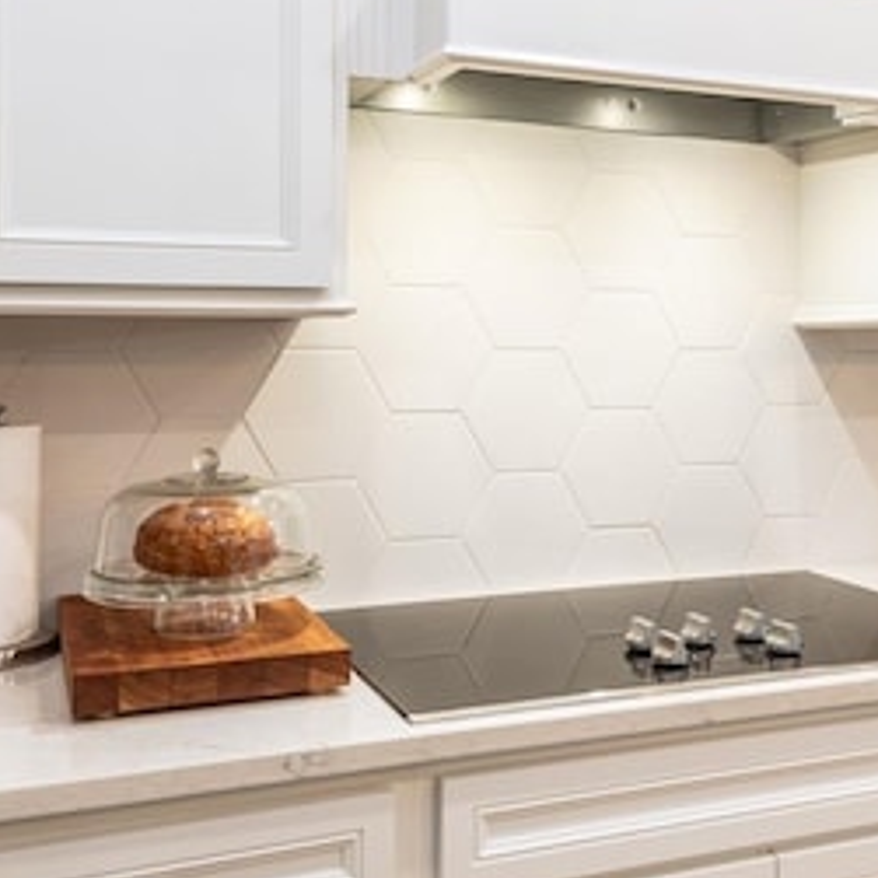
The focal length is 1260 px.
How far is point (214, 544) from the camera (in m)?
1.550
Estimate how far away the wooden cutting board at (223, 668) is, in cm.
146.9
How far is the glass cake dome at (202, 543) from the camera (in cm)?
156.6
